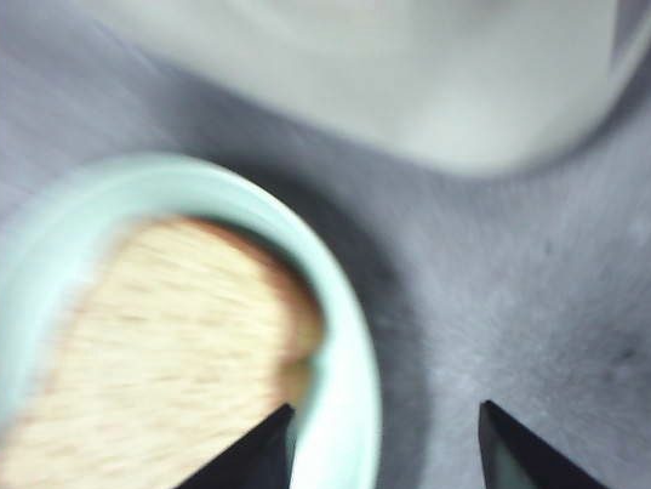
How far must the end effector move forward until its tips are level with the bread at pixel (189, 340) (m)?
approx. 0.087 meters
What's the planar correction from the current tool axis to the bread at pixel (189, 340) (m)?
left: 0.076 meters, down: 0.023 meters
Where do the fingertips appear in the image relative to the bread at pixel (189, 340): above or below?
below
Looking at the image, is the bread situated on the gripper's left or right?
left
